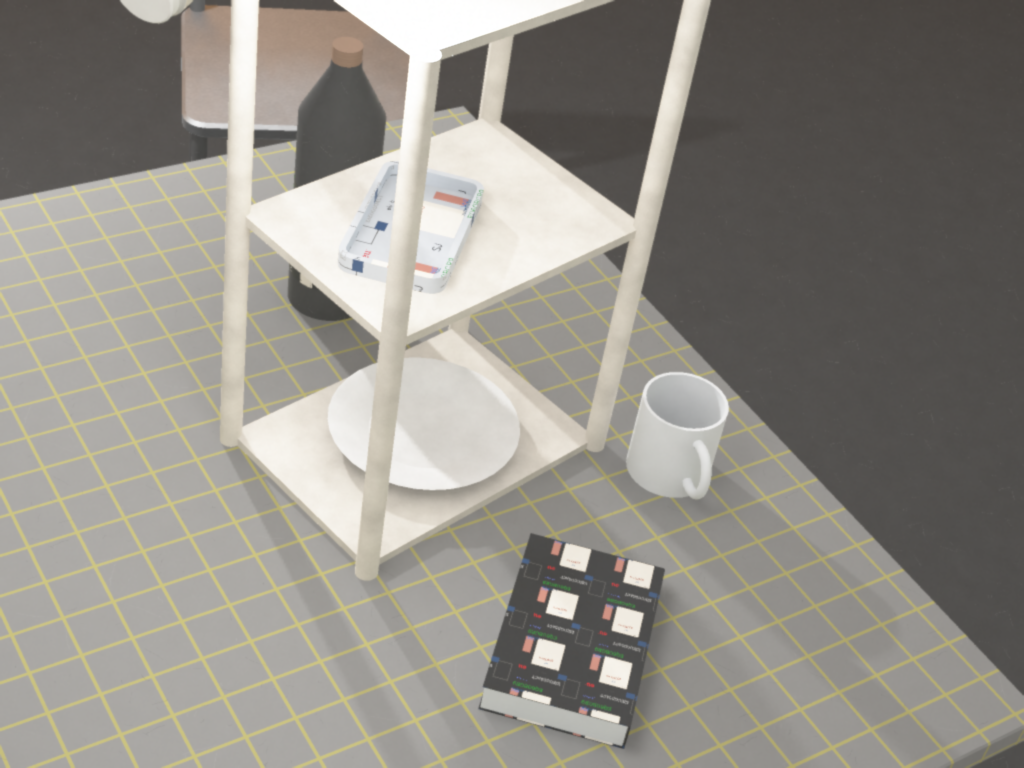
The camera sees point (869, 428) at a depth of 3.2 metres.
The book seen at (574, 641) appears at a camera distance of 1.4 metres.
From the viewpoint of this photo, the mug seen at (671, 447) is 1.6 metres away.
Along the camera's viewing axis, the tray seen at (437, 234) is 1.4 metres out.
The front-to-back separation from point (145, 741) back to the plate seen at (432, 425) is 0.3 metres.
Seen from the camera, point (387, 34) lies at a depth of 1.2 metres.
